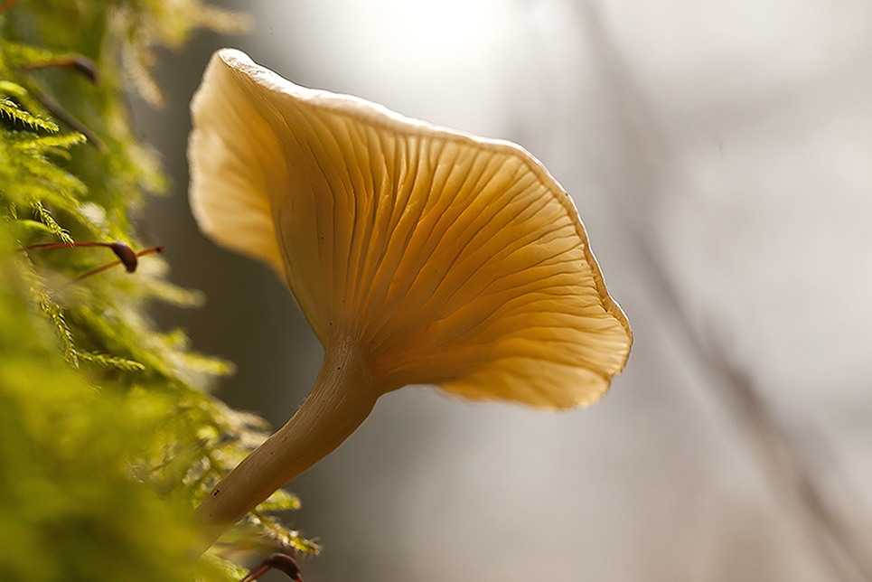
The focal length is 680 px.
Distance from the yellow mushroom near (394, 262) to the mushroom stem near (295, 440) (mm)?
Roughly 12 mm
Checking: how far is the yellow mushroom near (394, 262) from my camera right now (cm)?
Roughly 4.0 cm
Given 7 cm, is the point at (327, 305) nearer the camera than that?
Yes
